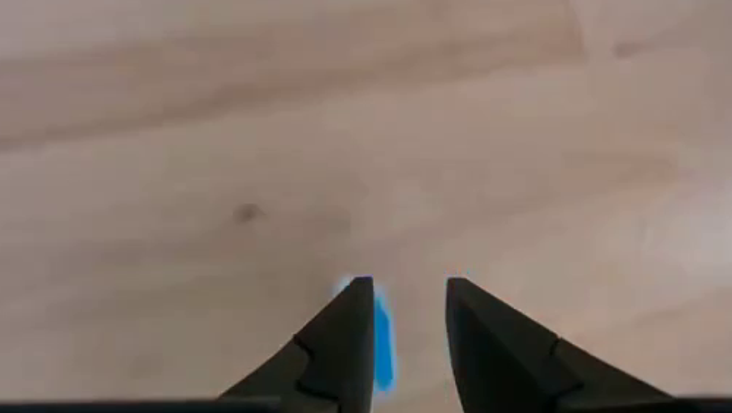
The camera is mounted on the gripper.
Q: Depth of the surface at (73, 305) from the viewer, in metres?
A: 0.127 metres
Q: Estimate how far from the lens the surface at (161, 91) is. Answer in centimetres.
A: 13.8 centimetres
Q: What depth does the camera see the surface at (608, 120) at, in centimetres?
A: 17.3 centimetres
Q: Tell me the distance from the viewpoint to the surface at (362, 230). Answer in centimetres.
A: 14.8 centimetres
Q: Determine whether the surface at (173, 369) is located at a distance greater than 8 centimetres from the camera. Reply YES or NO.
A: YES
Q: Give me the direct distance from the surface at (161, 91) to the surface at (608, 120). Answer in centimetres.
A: 15.2 centimetres
